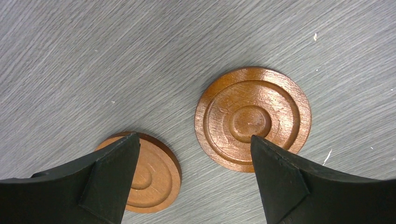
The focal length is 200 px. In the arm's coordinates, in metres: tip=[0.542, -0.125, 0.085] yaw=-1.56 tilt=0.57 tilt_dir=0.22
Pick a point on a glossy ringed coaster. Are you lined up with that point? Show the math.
Glossy ringed coaster: pixel (254, 116)
Going straight down, the gripper lands at: (202, 115)
Offset right in the image ≈ 0.050 m
Offset up in the image ≈ -0.001 m
Image right, in the arm's axes = (cos(yaw), sin(yaw)) = (cos(-1.56), sin(-1.56)) = (0.011, -1.000)
Image up, in the arm's axes = (-sin(yaw), cos(yaw)) = (1.000, 0.011)
Move = offset right × image right + offset up × image up = 0.050 × (0.011, -1.000) + (-0.001) × (1.000, 0.011) = (0.000, -0.050) m
New position = tip + move = (0.542, -0.125) + (0.000, -0.050) = (0.542, -0.175) m
Length of the move = √(0.000² + (-0.050)²) = 0.050 m
Lined up (within 0.02 m)? 0.050 ≥ 0.02, so no
